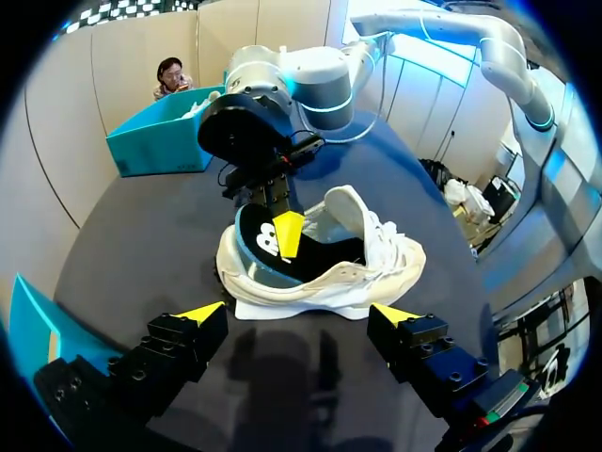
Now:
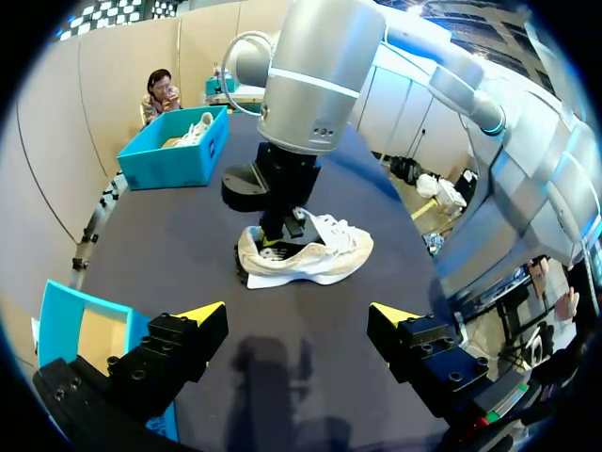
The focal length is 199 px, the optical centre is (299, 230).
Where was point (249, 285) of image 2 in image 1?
[238, 314]
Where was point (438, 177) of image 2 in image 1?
[466, 183]
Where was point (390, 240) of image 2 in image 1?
[438, 254]
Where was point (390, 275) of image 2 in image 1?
[439, 302]
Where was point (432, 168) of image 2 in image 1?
[460, 173]
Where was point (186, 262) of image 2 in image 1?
[161, 269]
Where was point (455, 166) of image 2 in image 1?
[483, 172]
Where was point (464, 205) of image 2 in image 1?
[492, 214]
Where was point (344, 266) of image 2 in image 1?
[386, 296]
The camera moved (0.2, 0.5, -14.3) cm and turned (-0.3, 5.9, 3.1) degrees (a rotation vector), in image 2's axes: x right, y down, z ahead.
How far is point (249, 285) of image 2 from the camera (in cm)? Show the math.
Match in image 1: (238, 314)
Lens distortion: too large to triangulate
Estimated depth ≈ 36.4 cm
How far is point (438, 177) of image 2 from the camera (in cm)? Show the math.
Match in image 1: (466, 183)
Lens distortion: too large to triangulate
Estimated depth ≈ 235.3 cm
